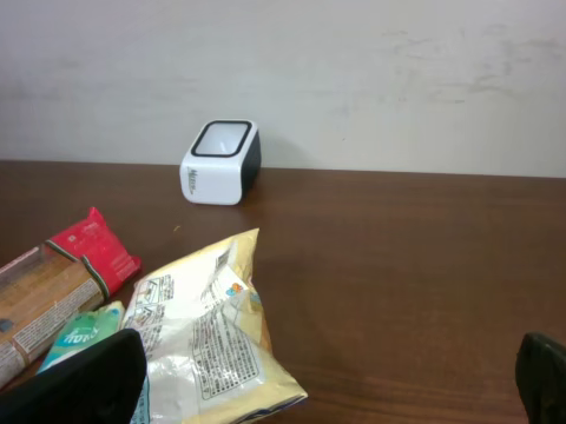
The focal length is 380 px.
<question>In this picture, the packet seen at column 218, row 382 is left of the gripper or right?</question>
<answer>left</answer>
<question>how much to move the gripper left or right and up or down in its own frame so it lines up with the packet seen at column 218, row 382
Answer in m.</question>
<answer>0.066 meters left, then 0.116 meters down</answer>
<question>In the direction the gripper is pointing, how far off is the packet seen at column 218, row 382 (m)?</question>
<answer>0.091 meters</answer>
